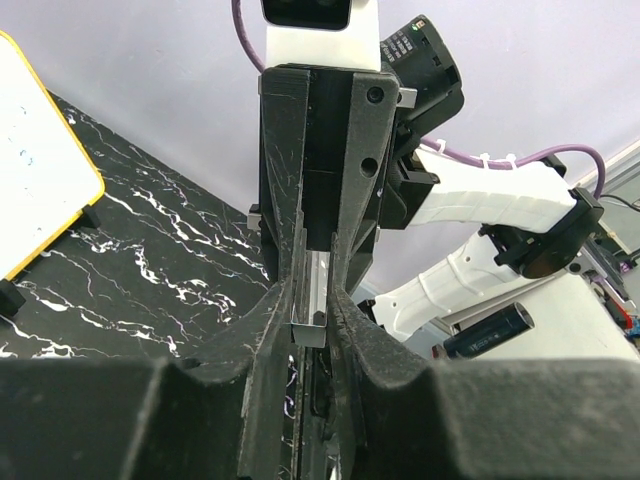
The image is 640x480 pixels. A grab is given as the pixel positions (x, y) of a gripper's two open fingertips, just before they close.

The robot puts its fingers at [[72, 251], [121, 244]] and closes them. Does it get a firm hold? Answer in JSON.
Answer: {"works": false, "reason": "misses"}

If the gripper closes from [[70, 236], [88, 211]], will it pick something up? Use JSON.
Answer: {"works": true}

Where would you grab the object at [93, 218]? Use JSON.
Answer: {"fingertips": [[65, 214], [107, 236]]}

